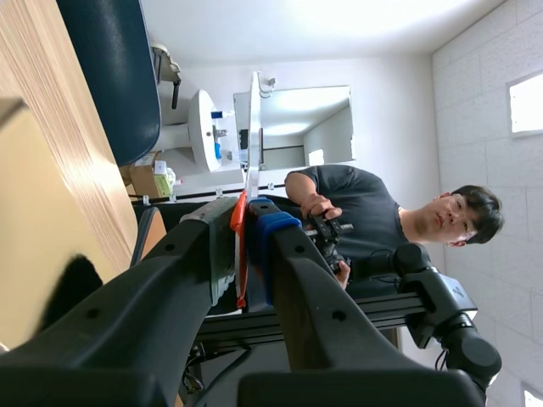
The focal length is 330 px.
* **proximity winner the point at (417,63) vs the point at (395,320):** the point at (395,320)
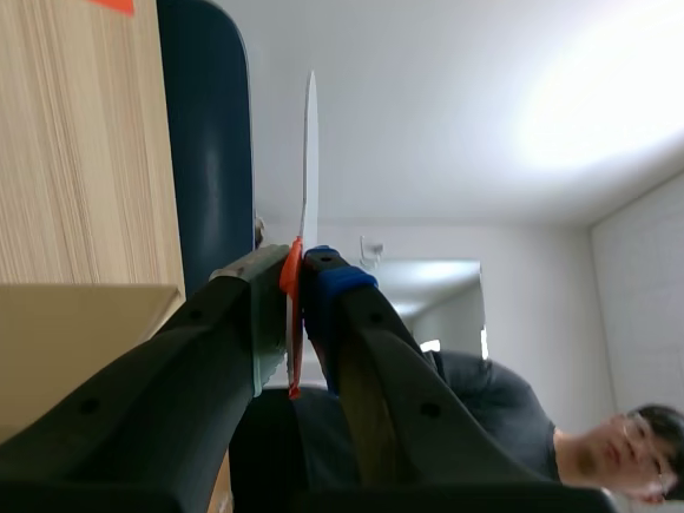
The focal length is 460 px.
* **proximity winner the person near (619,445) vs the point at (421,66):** the person near (619,445)
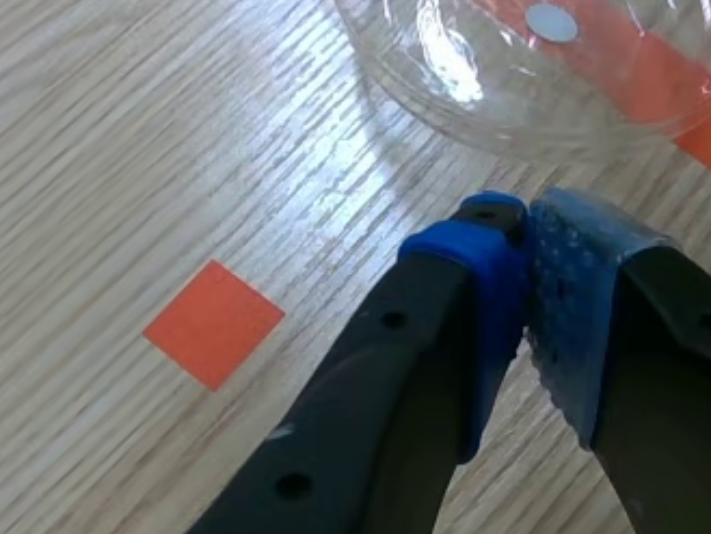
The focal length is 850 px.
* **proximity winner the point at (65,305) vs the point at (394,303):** the point at (394,303)
